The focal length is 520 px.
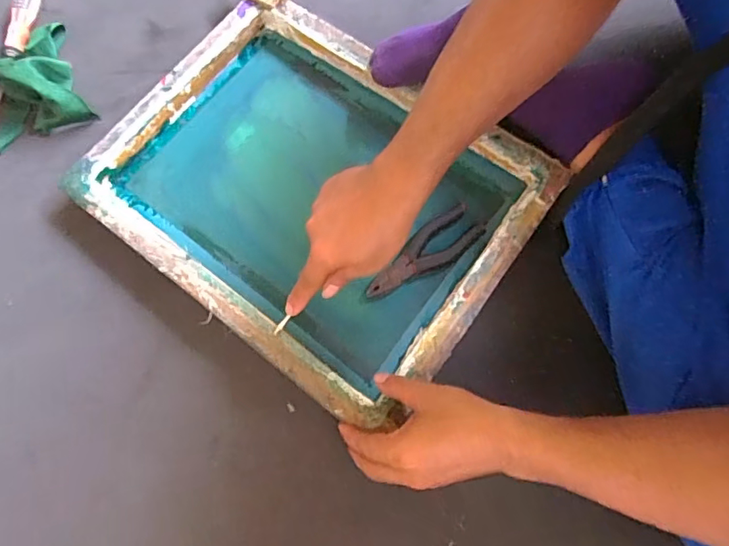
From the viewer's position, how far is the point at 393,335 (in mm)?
572

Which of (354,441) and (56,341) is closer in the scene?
(354,441)

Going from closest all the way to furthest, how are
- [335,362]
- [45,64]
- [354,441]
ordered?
[354,441] → [335,362] → [45,64]

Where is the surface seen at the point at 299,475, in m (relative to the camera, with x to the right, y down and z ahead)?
(-0.066, 0.199, 0.539)

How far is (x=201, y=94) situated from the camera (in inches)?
24.79

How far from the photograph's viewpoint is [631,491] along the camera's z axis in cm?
39.7

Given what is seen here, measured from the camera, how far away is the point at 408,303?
1.898 feet

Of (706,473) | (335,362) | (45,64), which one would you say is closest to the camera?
(706,473)

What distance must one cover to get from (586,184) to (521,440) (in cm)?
28.0

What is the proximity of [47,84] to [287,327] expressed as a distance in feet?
1.356

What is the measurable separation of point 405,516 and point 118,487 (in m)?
0.290

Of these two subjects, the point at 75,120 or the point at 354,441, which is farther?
the point at 75,120

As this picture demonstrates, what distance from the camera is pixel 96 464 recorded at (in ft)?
1.806

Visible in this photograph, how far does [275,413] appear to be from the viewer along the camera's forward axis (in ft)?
1.821

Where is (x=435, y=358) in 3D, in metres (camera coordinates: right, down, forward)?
(0.069, 0.082, 0.529)

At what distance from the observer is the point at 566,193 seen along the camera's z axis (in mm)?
562

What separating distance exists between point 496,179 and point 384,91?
0.169 m

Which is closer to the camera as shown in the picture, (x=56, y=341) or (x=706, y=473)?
(x=706, y=473)

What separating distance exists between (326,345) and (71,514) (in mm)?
298

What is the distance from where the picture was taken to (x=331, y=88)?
24.70 inches

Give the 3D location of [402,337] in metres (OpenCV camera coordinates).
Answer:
(0.041, 0.068, 0.573)

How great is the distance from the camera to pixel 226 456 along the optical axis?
21.60 inches

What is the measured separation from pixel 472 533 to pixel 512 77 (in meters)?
0.415
